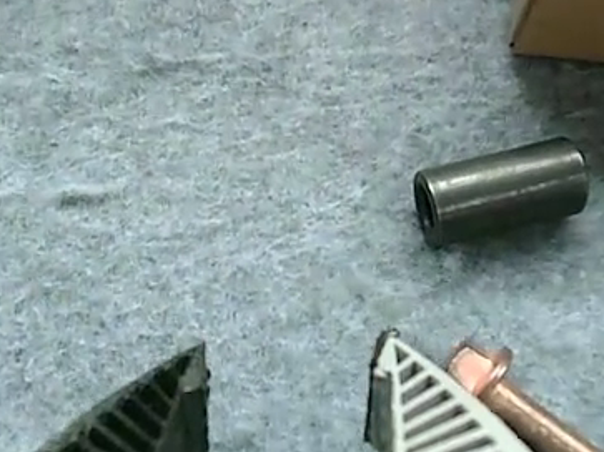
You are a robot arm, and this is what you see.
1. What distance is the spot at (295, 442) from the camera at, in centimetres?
16.2 cm.
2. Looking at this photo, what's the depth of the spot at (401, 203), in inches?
7.2 in.
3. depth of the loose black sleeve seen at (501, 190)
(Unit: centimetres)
16.6 cm.
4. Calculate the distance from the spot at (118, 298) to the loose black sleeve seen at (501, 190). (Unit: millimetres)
91 mm.
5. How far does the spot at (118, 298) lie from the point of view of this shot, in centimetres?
17.6 cm.
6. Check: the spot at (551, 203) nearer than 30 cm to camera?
Yep.
